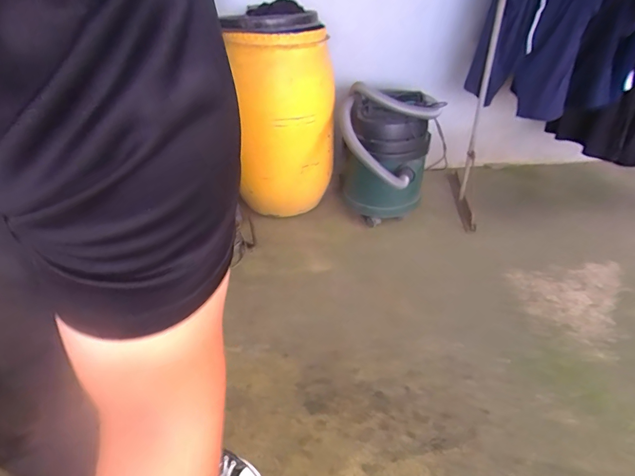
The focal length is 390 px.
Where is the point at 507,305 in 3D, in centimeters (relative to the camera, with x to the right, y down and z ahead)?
(66.8, 23.9, 136.1)

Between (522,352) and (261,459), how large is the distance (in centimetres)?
82.4

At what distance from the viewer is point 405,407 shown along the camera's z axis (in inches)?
40.65

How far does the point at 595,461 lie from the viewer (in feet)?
3.029

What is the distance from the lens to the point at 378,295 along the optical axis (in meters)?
1.459

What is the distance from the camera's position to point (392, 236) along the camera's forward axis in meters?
1.701

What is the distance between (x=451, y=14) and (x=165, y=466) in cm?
194.6

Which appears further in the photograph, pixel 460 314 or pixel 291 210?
pixel 291 210

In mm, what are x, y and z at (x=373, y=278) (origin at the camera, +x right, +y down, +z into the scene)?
(220, 158, 1521)

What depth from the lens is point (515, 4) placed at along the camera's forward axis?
5.043ft

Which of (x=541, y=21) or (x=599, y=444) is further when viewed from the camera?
(x=541, y=21)

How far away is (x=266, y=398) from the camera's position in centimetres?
105.1

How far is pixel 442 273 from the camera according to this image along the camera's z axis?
5.144ft

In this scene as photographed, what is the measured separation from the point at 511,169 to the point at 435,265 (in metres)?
1.261

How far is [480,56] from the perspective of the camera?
1.729 meters

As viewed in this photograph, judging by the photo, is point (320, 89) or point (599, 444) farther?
point (320, 89)

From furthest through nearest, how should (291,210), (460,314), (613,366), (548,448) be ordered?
1. (291,210)
2. (460,314)
3. (613,366)
4. (548,448)

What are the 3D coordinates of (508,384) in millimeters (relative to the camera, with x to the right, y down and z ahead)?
(536, 412, 1086)

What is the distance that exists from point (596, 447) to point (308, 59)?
1.523 meters

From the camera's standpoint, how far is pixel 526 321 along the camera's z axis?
4.254 feet

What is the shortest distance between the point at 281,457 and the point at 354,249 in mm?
872

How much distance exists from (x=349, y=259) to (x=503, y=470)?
868 mm

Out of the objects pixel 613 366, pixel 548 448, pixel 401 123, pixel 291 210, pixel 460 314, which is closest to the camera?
pixel 548 448
